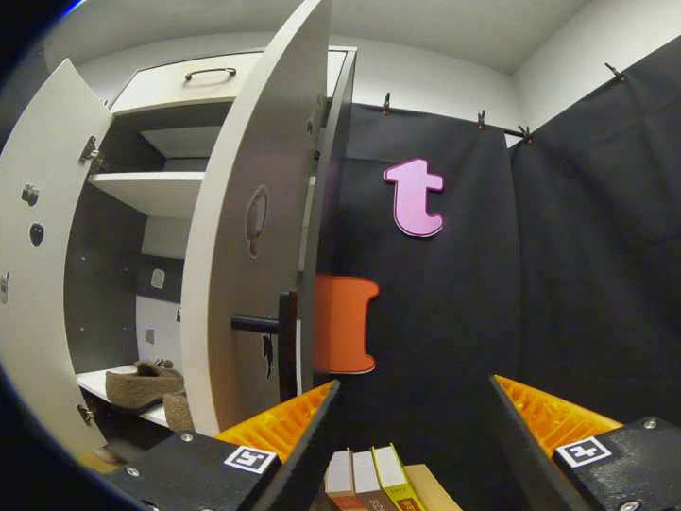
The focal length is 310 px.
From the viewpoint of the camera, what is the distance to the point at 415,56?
1.490 meters

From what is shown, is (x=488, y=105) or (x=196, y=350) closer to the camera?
(x=196, y=350)

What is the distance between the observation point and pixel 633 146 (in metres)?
0.388

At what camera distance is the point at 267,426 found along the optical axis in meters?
0.103

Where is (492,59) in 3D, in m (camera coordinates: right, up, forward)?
(0.917, 1.493, 1.403)

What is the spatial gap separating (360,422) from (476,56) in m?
2.287

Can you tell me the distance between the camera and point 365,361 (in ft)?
2.518

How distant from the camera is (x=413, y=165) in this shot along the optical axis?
86.6cm

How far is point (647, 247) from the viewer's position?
1.209 feet

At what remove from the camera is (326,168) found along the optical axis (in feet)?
1.285

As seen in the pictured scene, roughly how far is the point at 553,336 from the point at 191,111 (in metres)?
1.014

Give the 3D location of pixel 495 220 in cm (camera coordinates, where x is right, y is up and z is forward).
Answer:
(45.8, 11.7, 80.6)

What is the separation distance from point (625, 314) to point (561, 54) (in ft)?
4.987

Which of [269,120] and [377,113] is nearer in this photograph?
[269,120]

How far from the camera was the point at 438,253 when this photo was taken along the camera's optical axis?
0.804 metres

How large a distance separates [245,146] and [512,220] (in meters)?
0.860

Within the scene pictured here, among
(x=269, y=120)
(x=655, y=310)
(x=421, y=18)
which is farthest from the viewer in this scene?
(x=421, y=18)

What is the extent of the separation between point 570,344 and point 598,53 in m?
1.364

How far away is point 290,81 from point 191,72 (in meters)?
0.407

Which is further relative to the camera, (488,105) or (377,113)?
(488,105)

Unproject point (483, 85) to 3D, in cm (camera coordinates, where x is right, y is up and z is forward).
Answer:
(82.7, 121.6, 144.2)

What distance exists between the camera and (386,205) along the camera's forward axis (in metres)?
0.844

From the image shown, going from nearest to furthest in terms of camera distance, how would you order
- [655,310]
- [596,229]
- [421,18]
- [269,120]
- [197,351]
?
[197,351] < [269,120] < [655,310] < [596,229] < [421,18]
